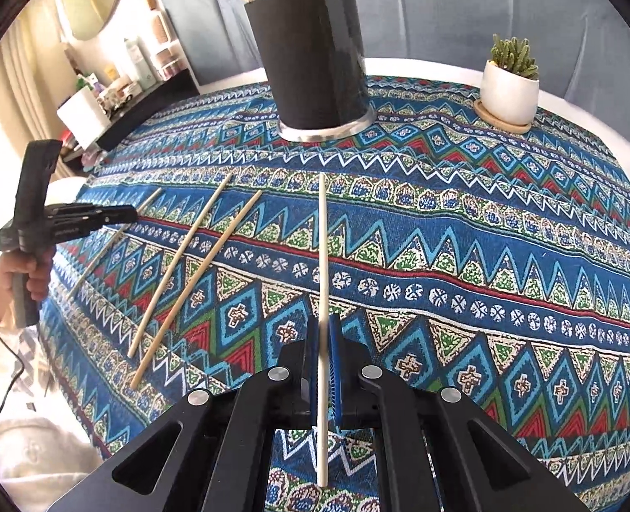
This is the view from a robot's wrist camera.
Tell me if the spot at x=415, y=276 is beyond 3 inches from the camera.
Yes
Estimate the camera's range to the spot at x=233, y=66.
20.1 inches
How far is the spot at x=402, y=364 located from the spot at x=414, y=320?
1.0 inches
Find the depth of the spot at x=414, y=320.
5.3 inches
